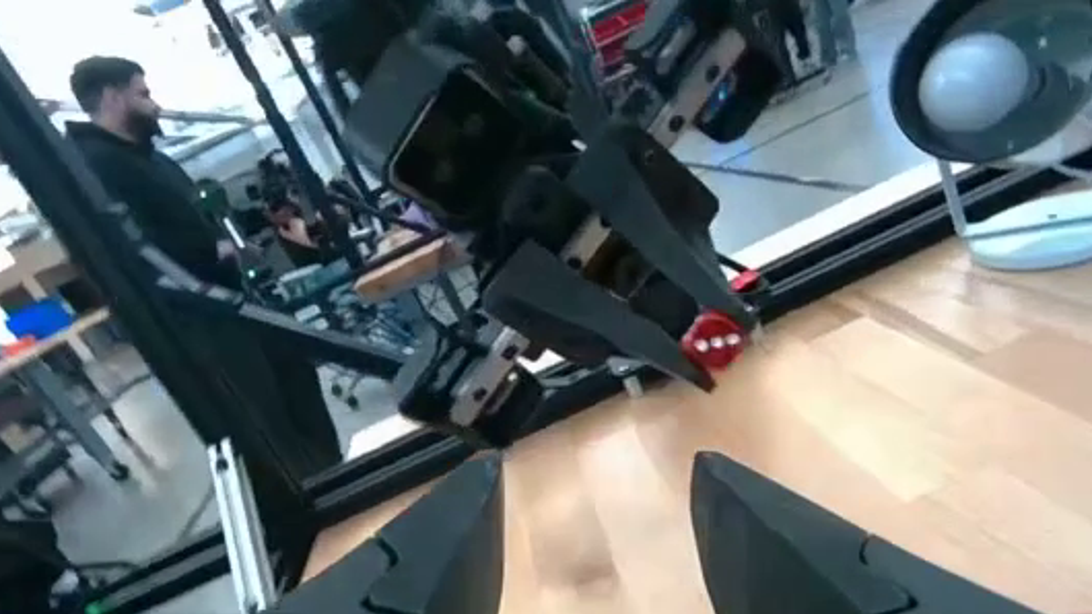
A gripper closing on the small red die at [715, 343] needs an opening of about 1.5 centimeters.
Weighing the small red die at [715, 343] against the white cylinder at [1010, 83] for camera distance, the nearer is the small red die.
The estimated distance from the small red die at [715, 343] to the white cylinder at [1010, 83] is 35.0 centimeters.
